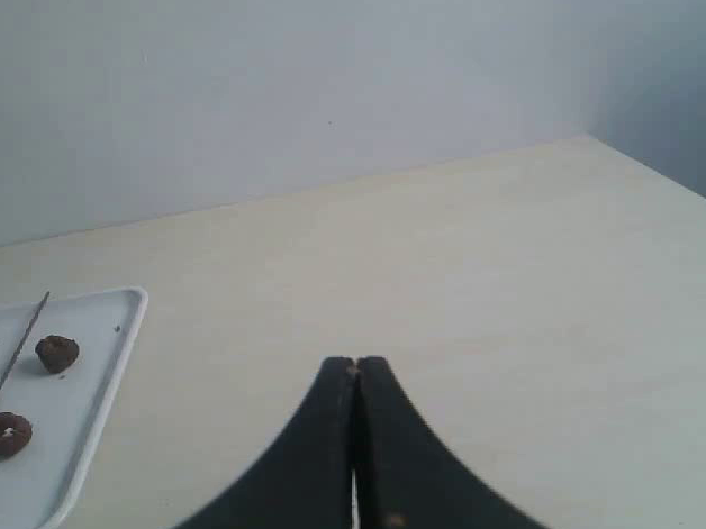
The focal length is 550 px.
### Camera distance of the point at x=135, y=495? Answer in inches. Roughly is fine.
13 inches.

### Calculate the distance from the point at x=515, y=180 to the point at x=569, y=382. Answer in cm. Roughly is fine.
33 centimetres.

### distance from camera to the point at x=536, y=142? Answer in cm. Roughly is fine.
73 centimetres.

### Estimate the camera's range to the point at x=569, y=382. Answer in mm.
374 millimetres.

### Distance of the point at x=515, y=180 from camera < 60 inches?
Yes.

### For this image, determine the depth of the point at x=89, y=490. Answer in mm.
342 millimetres.

